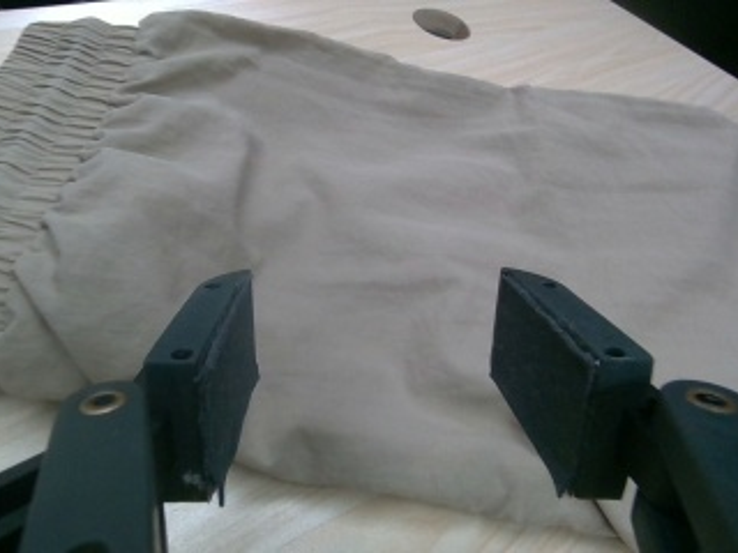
How far away does the spot at (736, 109) sit from the point where this was shot (inches)? A rough figure will do. -> 18 inches
How far from the spot at (699, 415) is the spot at (121, 358) (inches)? A rough figure will do. -> 6 inches
The spot at (699, 415) closer than the spot at (413, 146)? True or false? -> true
From where this photo was taken, how far away is the spot at (12, 79) (inches)? A rough figure will do. -> 9 inches
Work out how far the spot at (413, 146) is from the spot at (144, 256). I need it in inches. A rough figure will do. -> 6 inches
What's the camera's distance to the spot at (649, 335) (inches)? A rough figure will do. -> 10 inches
